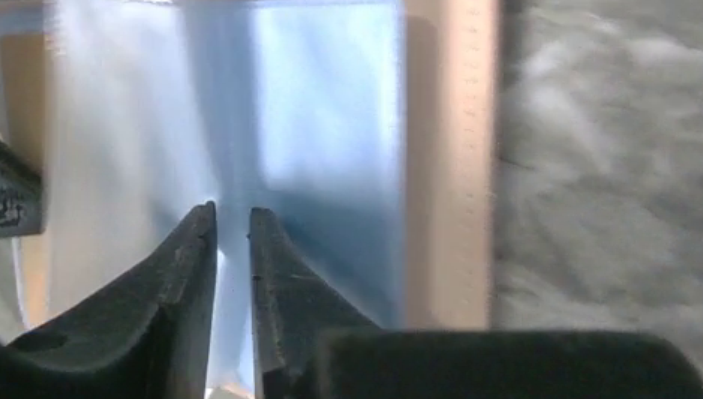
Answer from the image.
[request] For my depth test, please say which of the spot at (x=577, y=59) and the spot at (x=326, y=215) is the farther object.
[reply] The spot at (x=326, y=215).
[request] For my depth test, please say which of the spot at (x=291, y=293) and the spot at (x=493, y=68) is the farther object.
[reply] The spot at (x=493, y=68).
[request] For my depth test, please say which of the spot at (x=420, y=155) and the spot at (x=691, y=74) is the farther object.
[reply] The spot at (x=420, y=155).
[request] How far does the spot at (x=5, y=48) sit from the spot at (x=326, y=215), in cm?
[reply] 13.0 centimeters.
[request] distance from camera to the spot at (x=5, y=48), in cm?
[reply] 19.5 centimeters.
